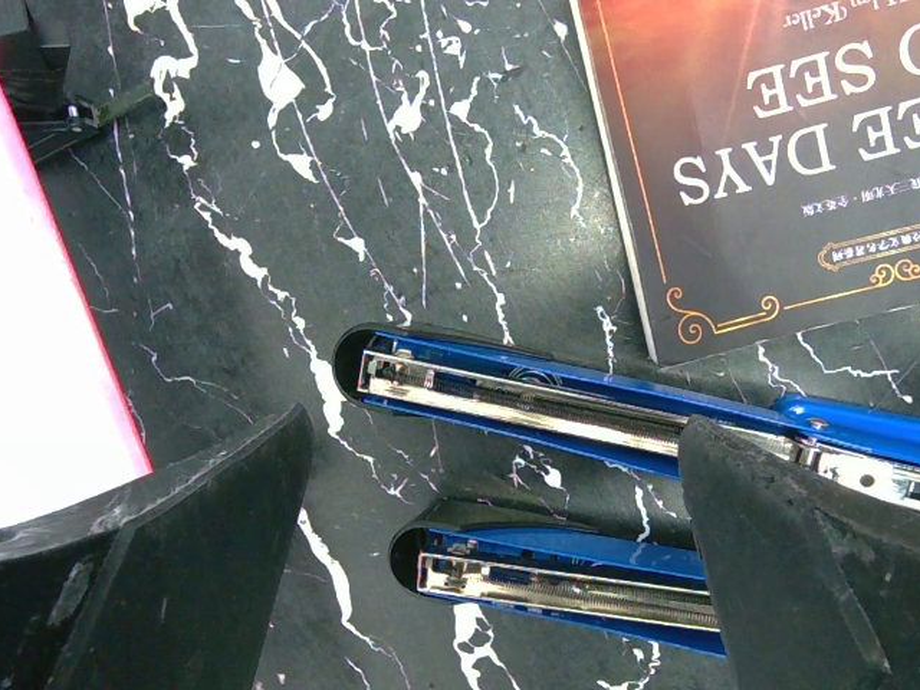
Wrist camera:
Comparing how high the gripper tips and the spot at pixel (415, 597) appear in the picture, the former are higher.
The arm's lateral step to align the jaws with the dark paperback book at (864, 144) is 10.5 cm to the right.
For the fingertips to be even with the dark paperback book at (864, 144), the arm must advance 7.3 cm.
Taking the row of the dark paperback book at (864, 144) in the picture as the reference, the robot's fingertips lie below it.
